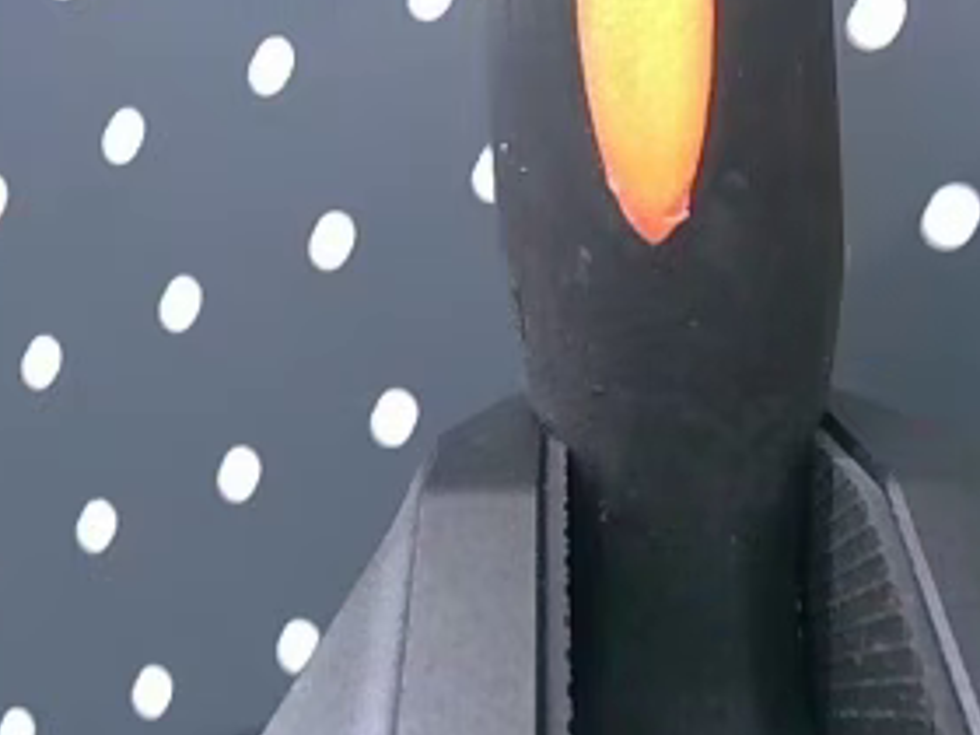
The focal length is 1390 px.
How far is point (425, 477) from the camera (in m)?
0.08
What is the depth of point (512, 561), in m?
0.07
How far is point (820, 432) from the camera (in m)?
0.09
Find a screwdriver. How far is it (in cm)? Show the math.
Position in the image: (656, 264)
Endpoints: (526, 368), (830, 355)
Size in pixels = sqrt((830 - 526)^2 + (368 - 355)^2) = 304 px
True size: about 1.9 cm
Distance from the camera = focal length * true size / size in pixels = 1390 * 1.9 / 304 = 8.7 cm
